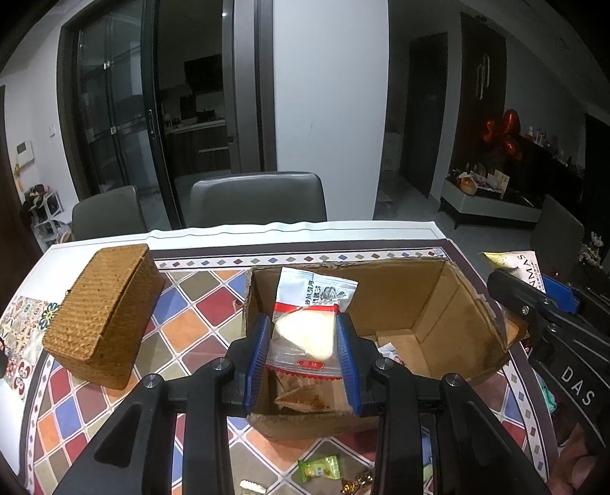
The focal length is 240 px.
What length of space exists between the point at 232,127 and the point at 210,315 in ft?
4.36

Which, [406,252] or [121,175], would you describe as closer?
[406,252]

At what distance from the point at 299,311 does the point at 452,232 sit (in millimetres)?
2295

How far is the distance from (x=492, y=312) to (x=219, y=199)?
0.62 meters

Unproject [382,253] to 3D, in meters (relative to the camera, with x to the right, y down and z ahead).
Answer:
(0.170, 0.012, 0.500)

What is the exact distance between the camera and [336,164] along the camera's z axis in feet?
4.13

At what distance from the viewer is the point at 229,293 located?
0.40 m

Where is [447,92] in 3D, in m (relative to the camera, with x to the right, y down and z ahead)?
(1.482, -1.649, 1.751)

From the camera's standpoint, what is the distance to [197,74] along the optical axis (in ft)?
7.99

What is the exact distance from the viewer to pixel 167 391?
0.06m

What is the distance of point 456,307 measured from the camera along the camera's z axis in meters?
0.23

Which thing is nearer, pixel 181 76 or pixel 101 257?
pixel 101 257

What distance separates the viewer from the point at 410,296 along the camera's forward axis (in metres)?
0.28

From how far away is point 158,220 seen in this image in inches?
59.12

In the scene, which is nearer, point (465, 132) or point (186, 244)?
point (186, 244)

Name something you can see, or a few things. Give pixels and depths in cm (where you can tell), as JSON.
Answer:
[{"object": "desk", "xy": [197, 306], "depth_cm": 37.5}, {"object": "clear packet", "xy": [305, 329]}]

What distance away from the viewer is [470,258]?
1.63 metres

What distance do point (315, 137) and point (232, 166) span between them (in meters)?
0.61
